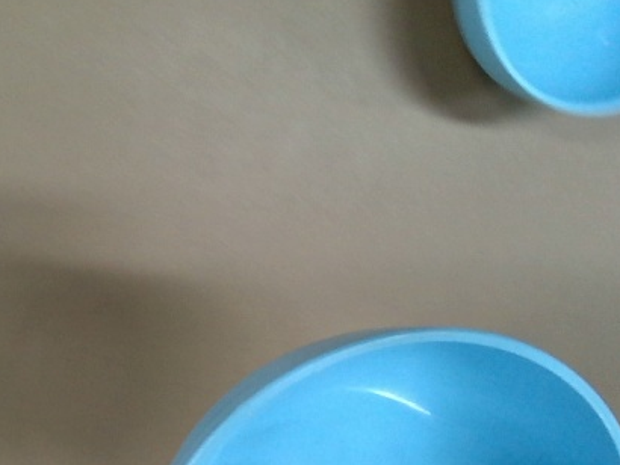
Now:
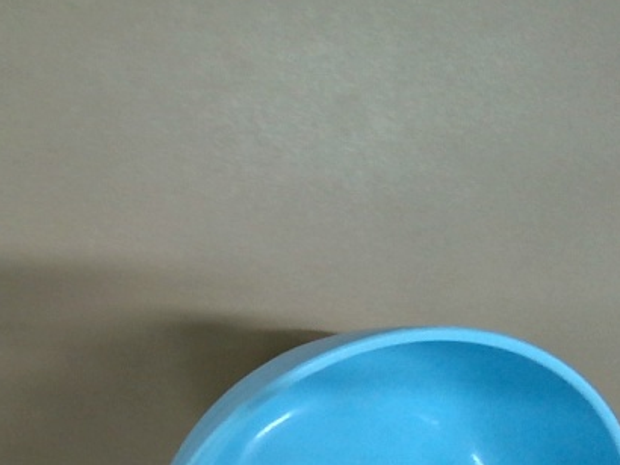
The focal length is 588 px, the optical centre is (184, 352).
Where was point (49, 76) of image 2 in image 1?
[292, 249]
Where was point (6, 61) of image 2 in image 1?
[263, 238]
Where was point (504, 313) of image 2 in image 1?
hidden
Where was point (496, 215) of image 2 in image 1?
[573, 348]
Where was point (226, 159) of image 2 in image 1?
[404, 309]
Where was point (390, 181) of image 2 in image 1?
[509, 326]
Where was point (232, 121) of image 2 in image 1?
[412, 284]
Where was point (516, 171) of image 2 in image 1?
[590, 320]
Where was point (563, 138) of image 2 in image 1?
out of view
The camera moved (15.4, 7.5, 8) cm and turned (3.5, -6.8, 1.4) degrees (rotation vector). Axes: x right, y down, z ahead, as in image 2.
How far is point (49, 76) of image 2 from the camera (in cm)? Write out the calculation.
Same point in image 1: (292, 249)
Lens distortion: small
With the camera's turn undone = (292, 249) rotated by (-3.5, 6.8, -1.4) degrees = (363, 280)
Shift in x = 363 - 49 = 314 px
Pixels from centre = 363 - 184 = 179 px
Depth = (focal length * move right - pixels from centre * move ahead) / shift = (588 * 15.4 - 179 * 8) / 314 = (9055.2 - 1432) / 314 = 7623.2 / 314 = 24.3 cm
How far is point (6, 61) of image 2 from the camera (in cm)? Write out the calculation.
Same point in image 1: (263, 238)
Lens distortion: small
With the camera's turn undone = (263, 238) rotated by (-3.5, 6.8, -1.4) degrees = (332, 270)
Shift in x = 332 - 6 = 326 px
Pixels from centre = 332 - 184 = 148 px
Depth = (focal length * move right - pixels from centre * move ahead) / shift = (588 * 15.4 - 148 * 8) / 326 = (9055.2 - 1184) / 326 = 7871.2 / 326 = 24.1 cm
